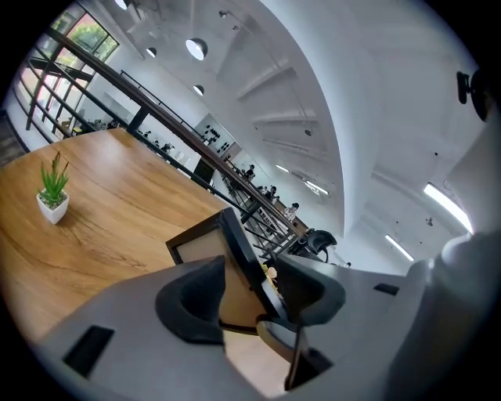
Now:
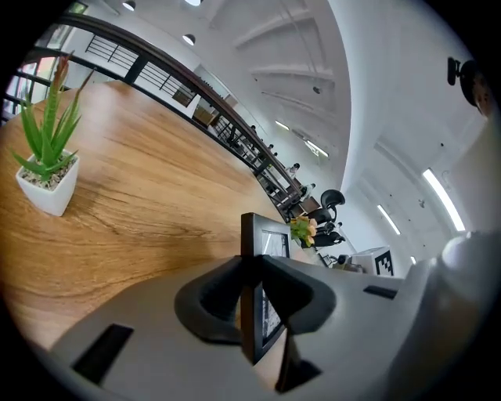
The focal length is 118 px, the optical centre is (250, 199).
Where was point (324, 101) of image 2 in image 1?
[317, 142]
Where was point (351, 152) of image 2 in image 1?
[348, 187]
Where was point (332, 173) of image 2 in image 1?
[335, 210]
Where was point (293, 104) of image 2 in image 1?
[290, 148]
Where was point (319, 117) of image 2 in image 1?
[315, 158]
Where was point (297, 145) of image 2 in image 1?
[298, 186]
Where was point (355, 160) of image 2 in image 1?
[354, 194]
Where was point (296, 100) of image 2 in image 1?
[293, 144]
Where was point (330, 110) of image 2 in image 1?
[324, 149]
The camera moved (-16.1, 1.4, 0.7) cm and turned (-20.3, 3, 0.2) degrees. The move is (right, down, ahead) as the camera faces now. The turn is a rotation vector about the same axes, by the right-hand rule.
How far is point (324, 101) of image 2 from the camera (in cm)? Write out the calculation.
In image 1: (317, 142)
Lens distortion: too large to triangulate
Depth by eye ≈ 235.6 cm
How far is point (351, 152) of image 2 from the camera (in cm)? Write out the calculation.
In image 1: (348, 187)
Lens distortion: too large to triangulate
Depth by eye ≈ 177.2 cm
